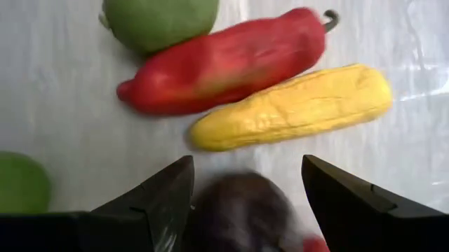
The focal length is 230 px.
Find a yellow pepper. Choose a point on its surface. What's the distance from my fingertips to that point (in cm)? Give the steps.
Where the fingertips would meet: pixel (247, 166), depth ≈ 10.9 cm
Yellow pepper: pixel (291, 106), depth ≈ 14.7 cm
Forward = object depth - fingertip depth = 14.7 - 10.9 = 3.8 cm
Right of the fingertips ≈ 3.2 cm
Down from the fingertips ≈ -3.2 cm
Total distance = sqrt(forward^2 + right^2 + down^2) = sqrt(3.8^2 + 3.2^2 + (-3.2)^2) = 5.9 cm
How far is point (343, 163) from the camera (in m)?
0.176
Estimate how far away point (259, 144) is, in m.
0.166
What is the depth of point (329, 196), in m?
0.082
